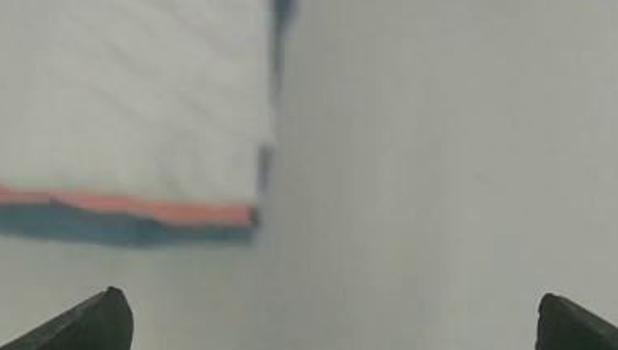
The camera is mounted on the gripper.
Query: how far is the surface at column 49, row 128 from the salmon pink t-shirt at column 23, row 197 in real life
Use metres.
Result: Estimated: 0.036 m.
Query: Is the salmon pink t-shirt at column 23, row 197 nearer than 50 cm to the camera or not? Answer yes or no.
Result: yes
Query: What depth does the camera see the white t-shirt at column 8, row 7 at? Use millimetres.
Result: Approximately 370 mm.
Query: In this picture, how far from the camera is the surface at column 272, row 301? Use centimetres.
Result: It's about 40.9 cm away.
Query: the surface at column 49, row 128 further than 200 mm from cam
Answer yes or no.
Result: yes
